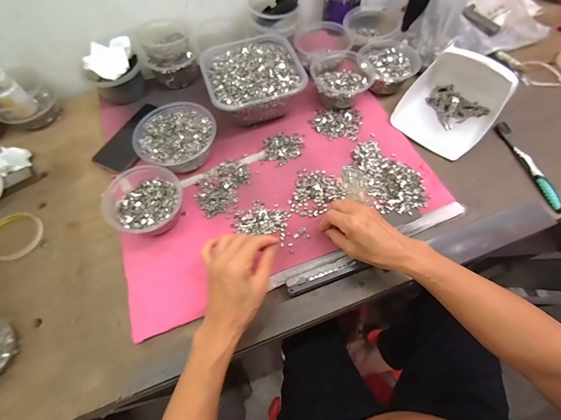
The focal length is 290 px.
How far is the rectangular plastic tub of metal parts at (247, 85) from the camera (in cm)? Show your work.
Edge pixels: (208, 93), (302, 66)
True span ≈ 18.9 cm
Span in pixels = sqrt((302 - 208)^2 + (93 - 66)^2) = 98 px
Distance from the camera = focal length * true span / span in pixels = 290 * 18.9 / 98 = 55.9 cm
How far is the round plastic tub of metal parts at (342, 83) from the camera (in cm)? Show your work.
Edge pixels: (310, 74), (375, 74)
True span ≈ 12.8 cm
Span in pixels = 375 - 310 = 65 px
Distance from the camera = focal length * true span / span in pixels = 290 * 12.8 / 65 = 57.1 cm
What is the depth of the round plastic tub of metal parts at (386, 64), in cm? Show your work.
Edge pixels: (358, 53), (417, 53)
True span ≈ 12.0 cm
Span in pixels = 417 - 358 = 59 px
Distance from the camera = focal length * true span / span in pixels = 290 * 12.0 / 59 = 59.0 cm
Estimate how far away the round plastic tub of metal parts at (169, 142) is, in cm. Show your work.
Edge pixels: (132, 137), (215, 137)
True span ≈ 14.8 cm
Span in pixels = 215 - 132 = 83 px
Distance from the camera = focal length * true span / span in pixels = 290 * 14.8 / 83 = 51.7 cm
